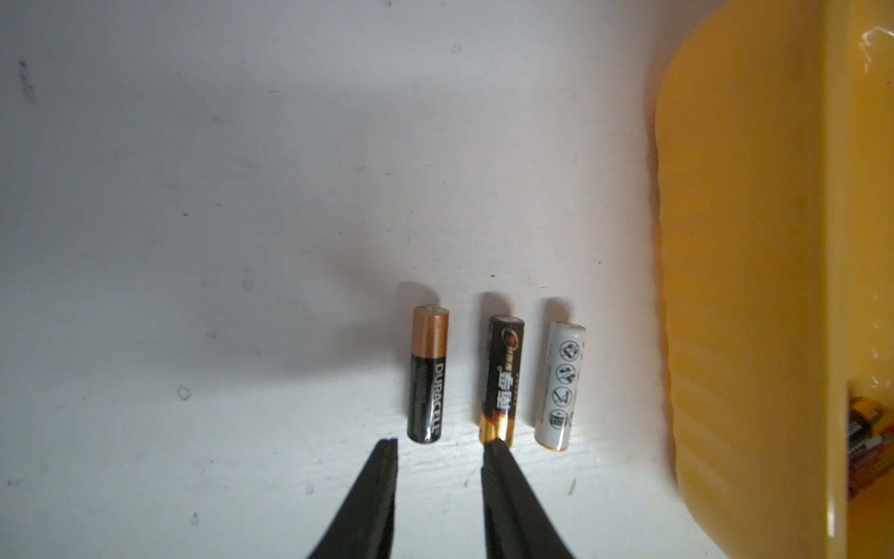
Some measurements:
the black-and-gold battery @ column 502, row 378 side-to-side offset relative to the gripper: right 0.02m
the white battery @ column 561, row 385 sideways distance from gripper: right 0.05m
gripper advance to level with the copper-and-black battery @ column 427, row 382: 0.03m
fingertip advance needed to reach the black-and-gold battery @ column 502, row 378: 0.03m
